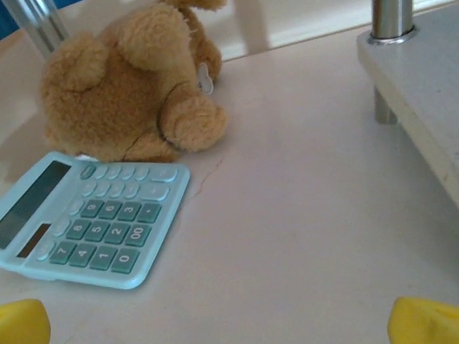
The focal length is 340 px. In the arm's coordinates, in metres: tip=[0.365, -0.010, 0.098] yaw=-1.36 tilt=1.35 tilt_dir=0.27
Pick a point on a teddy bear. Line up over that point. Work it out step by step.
Teddy bear: at (138, 81)
Going straight down, the gripper lands: below the image
Gap right in the image ≈ -0.069 m
Gap up in the image ≈ 0.232 m
Image right, in the arm's axes = (cos(yaw), sin(yaw)) = (cos(-1.36), sin(-1.36)) = (0.209, -0.978)
Image up, in the arm's axes = (-sin(yaw), cos(yaw)) = (0.978, 0.209)
Move = gap right · image right + gap up · image up = -0.069 · (0.209, -0.978) + 0.232 · (0.978, 0.209) = (0.212, 0.116) m
Goal = tip + move = (0.365, -0.010) + (0.212, 0.116) = (0.577, 0.106) m
Length of the move = √(0.212² + 0.116²) = 0.242 m
Lined up to begin with (within 0.02 m)? 0.242 ≥ 0.02, so no
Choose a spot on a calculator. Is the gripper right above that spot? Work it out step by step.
Calculator: at (86, 220)
Going straight down, the gripper lands: below the image
Gap right in the image ≈ -0.123 m
Gap up in the image ≈ 0.138 m
Image right, in the arm's axes = (cos(yaw), sin(yaw)) = (cos(-1.36), sin(-1.36)) = (0.209, -0.978)
Image up, in the arm's axes = (-sin(yaw), cos(yaw)) = (0.978, 0.209)
Move = gap right · image right + gap up · image up = -0.123 · (0.209, -0.978) + 0.138 · (0.978, 0.209) = (0.109, 0.149) m
Goal = tip + move = (0.365, -0.010) + (0.109, 0.149) = (0.474, 0.139) m
Length of the move = √(0.109² + 0.149²) = 0.185 m
Lined up (within 0.02 m)? 0.185 ≥ 0.02, so no
